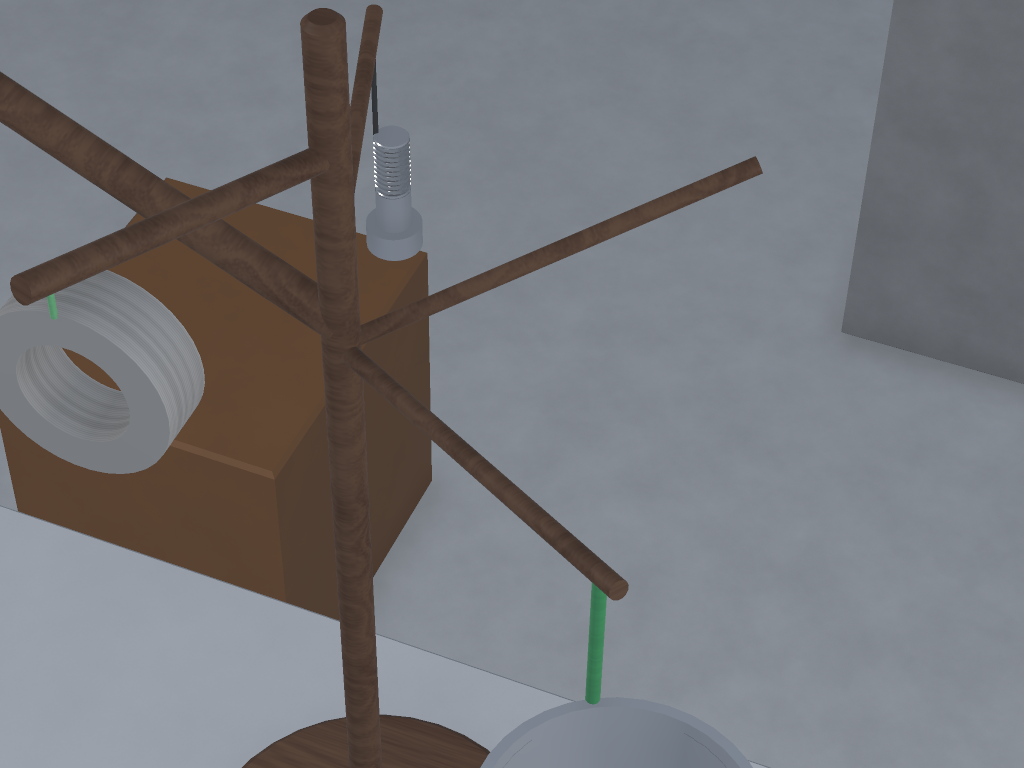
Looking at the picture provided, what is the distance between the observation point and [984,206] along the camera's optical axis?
84.51 inches

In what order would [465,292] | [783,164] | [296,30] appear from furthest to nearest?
[296,30], [783,164], [465,292]

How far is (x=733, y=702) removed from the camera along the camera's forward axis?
78.34 inches

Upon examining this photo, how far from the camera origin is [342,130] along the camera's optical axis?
1.942ft

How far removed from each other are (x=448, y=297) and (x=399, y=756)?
0.277 meters

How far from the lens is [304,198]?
2.472 metres

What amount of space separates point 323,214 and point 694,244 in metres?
1.834

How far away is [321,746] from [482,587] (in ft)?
3.982

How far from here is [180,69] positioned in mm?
2635

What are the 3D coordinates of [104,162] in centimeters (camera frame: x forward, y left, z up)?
(63.4, 11.5, 6.2)

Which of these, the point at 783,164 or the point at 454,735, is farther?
the point at 783,164

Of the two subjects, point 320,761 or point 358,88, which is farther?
point 320,761

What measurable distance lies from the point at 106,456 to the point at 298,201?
191.2 cm

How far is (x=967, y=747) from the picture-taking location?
195.8 centimetres

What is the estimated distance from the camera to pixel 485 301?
7.734 ft

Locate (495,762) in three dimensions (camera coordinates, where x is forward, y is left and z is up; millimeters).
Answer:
(572, 4, -96)

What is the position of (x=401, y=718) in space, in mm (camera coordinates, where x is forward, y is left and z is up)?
(879, 43, -131)

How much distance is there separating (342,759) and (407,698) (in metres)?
0.048

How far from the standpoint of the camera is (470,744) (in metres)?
0.870

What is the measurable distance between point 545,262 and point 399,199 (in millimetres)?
94

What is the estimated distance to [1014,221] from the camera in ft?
7.035

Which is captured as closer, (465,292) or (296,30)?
(465,292)

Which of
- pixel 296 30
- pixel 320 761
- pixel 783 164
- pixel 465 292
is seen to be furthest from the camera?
pixel 296 30
